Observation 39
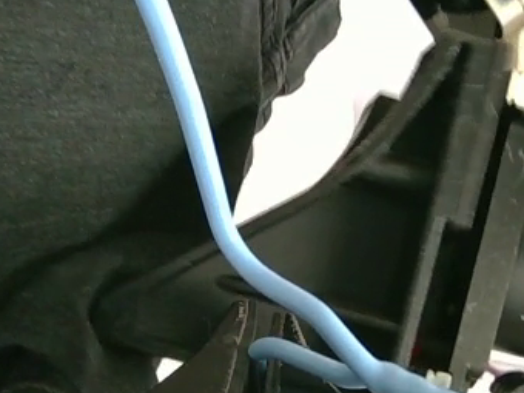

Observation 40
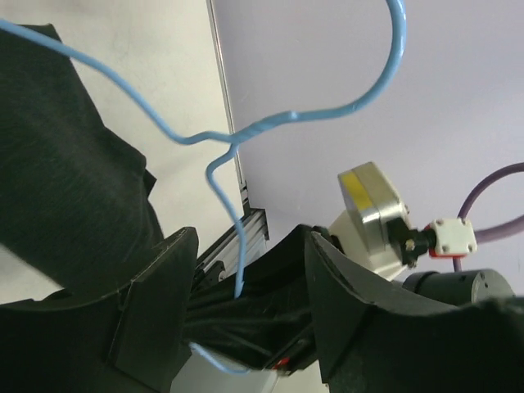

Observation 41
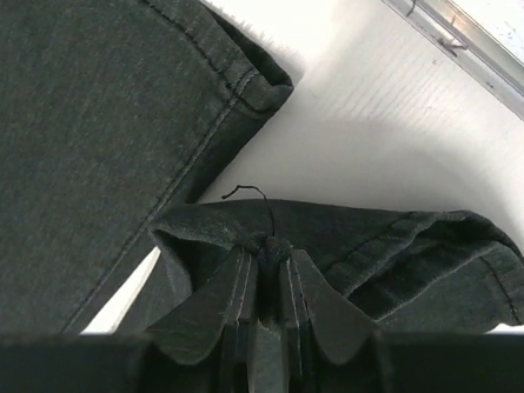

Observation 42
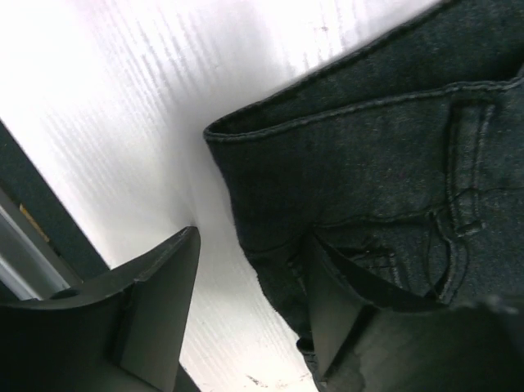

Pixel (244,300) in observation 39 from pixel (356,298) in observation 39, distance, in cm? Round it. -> 3cm
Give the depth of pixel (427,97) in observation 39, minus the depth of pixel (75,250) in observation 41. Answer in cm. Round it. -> -12cm
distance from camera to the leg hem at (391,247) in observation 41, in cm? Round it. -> 21cm
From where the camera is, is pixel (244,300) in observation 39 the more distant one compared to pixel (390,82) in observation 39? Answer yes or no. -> No
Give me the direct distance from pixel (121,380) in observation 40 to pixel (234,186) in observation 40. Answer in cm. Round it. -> 63cm
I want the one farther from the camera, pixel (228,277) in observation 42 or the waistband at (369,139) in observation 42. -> Pixel (228,277) in observation 42
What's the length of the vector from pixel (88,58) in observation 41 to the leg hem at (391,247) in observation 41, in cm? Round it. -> 16cm
